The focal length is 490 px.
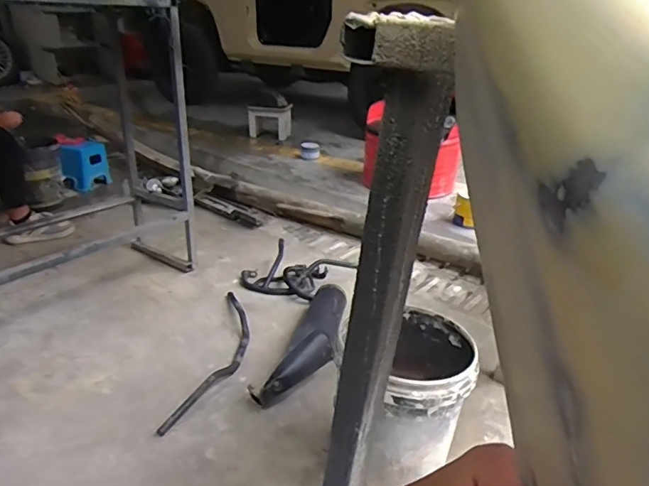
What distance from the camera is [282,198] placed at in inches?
103.92

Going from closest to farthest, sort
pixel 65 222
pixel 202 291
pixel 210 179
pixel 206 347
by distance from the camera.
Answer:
pixel 206 347 → pixel 202 291 → pixel 65 222 → pixel 210 179

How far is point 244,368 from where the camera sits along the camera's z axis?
149.8 cm

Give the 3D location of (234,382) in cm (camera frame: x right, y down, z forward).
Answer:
(-26.4, 40.9, 145.2)

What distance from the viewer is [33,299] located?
1.78m

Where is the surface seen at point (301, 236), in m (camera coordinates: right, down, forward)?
(-0.115, -0.033, 2.425)

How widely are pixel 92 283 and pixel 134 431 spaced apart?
0.86 m

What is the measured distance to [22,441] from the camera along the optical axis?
1184mm

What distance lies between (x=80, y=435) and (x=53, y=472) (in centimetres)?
9.4

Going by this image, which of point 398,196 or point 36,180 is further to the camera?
point 36,180

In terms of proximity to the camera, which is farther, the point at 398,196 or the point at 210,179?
the point at 210,179

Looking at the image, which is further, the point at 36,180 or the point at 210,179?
the point at 210,179

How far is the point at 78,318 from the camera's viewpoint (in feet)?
5.75

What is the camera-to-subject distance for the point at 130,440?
1217mm

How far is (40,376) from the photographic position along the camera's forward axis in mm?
1432

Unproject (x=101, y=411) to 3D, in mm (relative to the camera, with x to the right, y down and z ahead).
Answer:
(-612, 463, 1353)

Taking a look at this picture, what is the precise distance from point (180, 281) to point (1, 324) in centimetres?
62.0

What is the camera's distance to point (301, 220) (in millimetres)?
2496

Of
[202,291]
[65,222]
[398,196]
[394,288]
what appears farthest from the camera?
[65,222]

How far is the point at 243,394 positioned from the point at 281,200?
142.4 centimetres

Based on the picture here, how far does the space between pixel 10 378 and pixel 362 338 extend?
1.32 metres

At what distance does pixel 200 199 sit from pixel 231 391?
1456 millimetres

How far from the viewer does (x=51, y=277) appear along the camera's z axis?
1.92 metres
